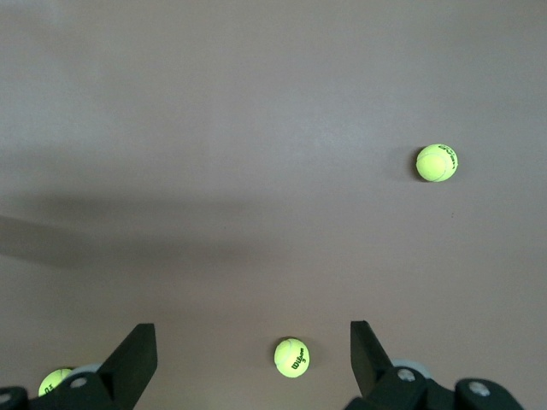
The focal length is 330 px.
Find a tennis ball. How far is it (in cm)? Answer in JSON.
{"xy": [438, 160], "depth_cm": 55.7}
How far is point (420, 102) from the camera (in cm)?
59.4
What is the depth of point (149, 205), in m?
0.625
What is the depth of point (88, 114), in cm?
60.0
